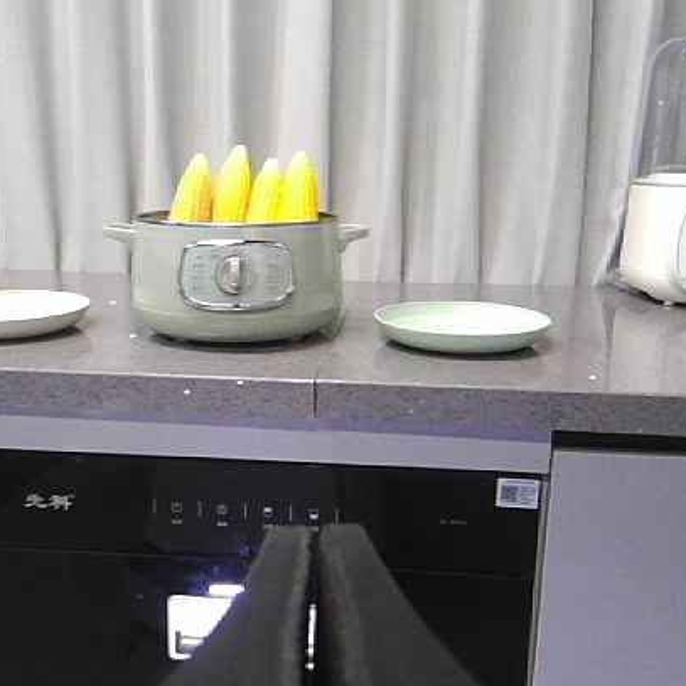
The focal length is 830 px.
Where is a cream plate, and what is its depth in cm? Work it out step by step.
Pixel: (523, 324)
Opposite edges: (381, 327), (546, 327)
Apparent size = 546 - 381 = 165 px
True size: about 17.6 cm
Distance = focal length * true size / apparent size = 830 * 17.6 / 165 = 88.5 cm
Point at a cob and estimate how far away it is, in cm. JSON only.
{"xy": [192, 203], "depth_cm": 100.3}
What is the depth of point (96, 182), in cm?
142.2
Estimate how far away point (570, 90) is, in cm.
128.7
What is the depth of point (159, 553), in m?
0.874
